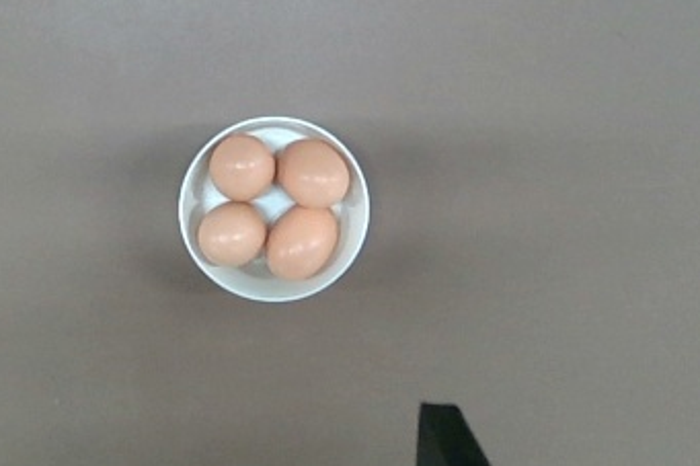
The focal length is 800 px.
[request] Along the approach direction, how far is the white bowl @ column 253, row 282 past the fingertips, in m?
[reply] The white bowl @ column 253, row 282 is 0.349 m ahead.
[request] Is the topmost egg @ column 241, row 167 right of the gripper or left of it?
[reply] Right, as far as I can tell.
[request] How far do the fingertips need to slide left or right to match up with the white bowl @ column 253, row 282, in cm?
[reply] Close to 2.1 cm to the right.
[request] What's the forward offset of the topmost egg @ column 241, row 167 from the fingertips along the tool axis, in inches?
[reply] Close to 13.0 in.
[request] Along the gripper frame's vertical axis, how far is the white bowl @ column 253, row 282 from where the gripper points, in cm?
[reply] The gripper should go 8.0 cm down.
